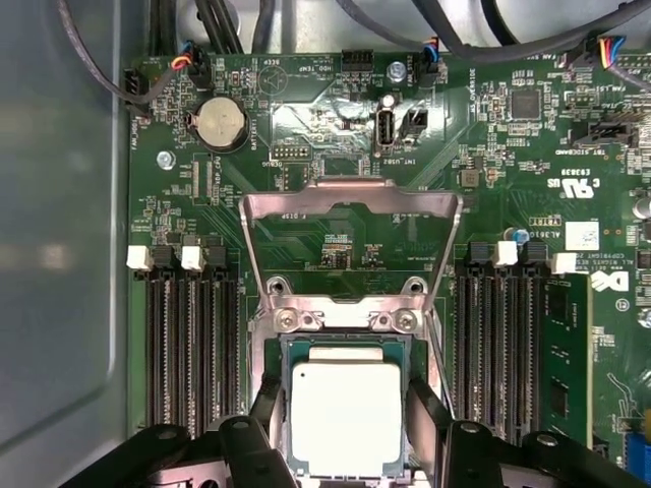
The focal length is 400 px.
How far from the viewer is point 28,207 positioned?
116 mm

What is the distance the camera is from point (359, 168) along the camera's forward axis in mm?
164

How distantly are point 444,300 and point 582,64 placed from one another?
10.9 centimetres

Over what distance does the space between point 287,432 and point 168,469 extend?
7.4cm

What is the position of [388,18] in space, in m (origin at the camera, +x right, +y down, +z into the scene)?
(0.029, -0.104, 0.178)

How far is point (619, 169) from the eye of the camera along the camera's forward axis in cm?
15.9

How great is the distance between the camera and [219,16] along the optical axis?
17.6cm

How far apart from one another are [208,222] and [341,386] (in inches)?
3.33

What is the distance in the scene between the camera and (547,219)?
16.1cm

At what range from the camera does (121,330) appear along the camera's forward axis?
0.163 metres

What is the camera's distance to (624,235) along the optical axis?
0.523 feet

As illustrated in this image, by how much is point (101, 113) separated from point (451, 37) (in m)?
0.130

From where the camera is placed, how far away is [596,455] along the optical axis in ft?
0.313

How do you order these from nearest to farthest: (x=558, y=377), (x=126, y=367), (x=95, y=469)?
(x=95, y=469) < (x=558, y=377) < (x=126, y=367)

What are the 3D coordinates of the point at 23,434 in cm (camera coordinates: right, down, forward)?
(-8.6, 5.3, 11.5)

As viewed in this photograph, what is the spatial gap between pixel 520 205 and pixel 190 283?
135mm

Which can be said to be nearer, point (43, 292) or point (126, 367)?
point (43, 292)

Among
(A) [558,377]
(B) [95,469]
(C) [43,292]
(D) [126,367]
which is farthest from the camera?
(D) [126,367]

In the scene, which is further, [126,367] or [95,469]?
[126,367]

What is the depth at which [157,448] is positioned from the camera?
9.3 centimetres

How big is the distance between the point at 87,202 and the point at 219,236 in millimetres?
49

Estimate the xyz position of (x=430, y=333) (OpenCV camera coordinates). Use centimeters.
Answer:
(4.2, 3.3, 15.9)

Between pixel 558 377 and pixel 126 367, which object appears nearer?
pixel 558 377
